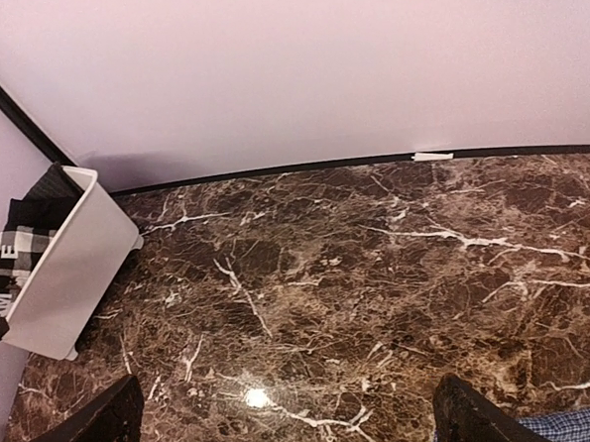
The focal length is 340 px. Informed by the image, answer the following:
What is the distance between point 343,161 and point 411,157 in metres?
0.114

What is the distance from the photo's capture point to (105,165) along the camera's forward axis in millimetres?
713

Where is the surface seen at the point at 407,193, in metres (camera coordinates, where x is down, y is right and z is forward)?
(-0.038, 0.157, 0.458)

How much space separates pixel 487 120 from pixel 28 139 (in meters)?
0.959

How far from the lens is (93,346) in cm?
50.1

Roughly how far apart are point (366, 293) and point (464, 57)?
32.6cm

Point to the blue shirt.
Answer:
(577, 429)

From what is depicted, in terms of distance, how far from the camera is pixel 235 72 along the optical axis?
1.513 ft

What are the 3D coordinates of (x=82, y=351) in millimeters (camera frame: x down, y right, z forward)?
(237, -386, 504)

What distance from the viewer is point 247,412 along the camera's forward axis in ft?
1.162

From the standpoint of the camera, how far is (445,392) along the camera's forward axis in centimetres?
8.7

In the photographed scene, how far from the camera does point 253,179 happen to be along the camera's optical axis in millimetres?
592

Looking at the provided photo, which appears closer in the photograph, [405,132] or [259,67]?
[259,67]

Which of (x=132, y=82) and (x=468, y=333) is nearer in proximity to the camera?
(x=468, y=333)

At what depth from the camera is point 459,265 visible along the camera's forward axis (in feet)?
1.213

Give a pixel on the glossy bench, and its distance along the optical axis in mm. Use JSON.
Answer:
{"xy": [406, 275], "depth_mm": 390}

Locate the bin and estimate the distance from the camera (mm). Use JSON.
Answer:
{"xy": [63, 275], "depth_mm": 453}

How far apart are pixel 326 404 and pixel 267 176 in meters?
0.383

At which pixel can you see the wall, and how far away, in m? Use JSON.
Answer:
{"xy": [278, 77], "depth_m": 0.457}

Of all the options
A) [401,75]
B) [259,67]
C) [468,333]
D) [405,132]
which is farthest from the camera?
[405,132]

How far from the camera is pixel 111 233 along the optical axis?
52.6 cm
